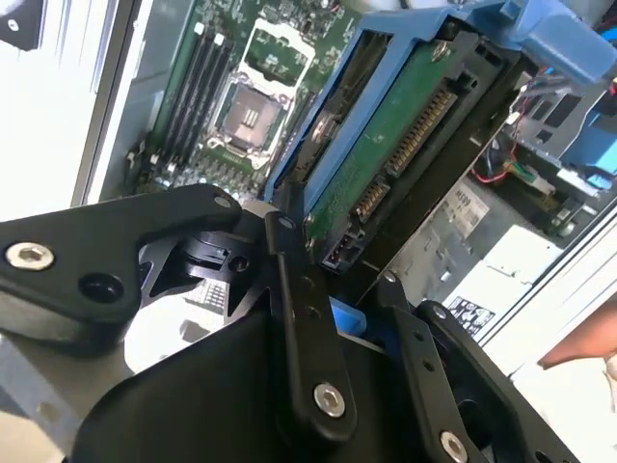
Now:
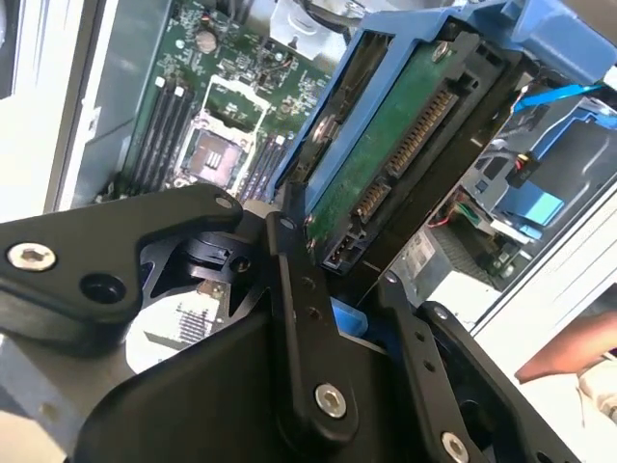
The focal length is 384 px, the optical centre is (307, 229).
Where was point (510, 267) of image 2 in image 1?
[570, 225]
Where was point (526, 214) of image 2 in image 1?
[596, 163]
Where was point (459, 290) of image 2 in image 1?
[519, 247]
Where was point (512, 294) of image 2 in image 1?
[574, 253]
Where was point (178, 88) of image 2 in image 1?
[218, 35]
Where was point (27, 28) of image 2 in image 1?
out of view
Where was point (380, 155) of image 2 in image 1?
on the gripper
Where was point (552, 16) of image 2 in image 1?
moved
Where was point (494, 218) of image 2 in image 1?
[561, 167]
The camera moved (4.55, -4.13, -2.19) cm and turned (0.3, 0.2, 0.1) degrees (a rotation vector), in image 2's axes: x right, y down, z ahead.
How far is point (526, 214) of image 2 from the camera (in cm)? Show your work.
In image 1: (596, 163)
Lens distortion: small
Without the rotation = (596, 163) rotated by (-0.3, -0.2, -0.1) degrees = (594, 165)
Disparity in x = 594 - 526 = 68 px
Pixels from centre = 594 - 307 = 287 px
Depth = (focal length * move right - pixels from centre * move ahead) / disparity = (384 * 4.55 - 287 * (-2.19)) / 68 = (1747.2 - (-628.53)) / 68 = 2375.73 / 68 = 34.9 cm
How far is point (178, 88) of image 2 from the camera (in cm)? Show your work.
In image 1: (218, 35)
Lens distortion: small
Without the rotation = (218, 35) rotated by (-0.3, -0.2, -0.1) degrees = (216, 38)
Disparity in y = 38 - 88 = -50 px
Pixels from centre = 38 - 229 = -191 px
Depth = (focal length * move down - pixels from centre * move ahead) / disparity = (384 * (-4.13) - (-191) * (-2.19)) / (-50) = (-1585.92 - 418.29) / (-50) = -2004.21 / (-50) = 40.1 cm
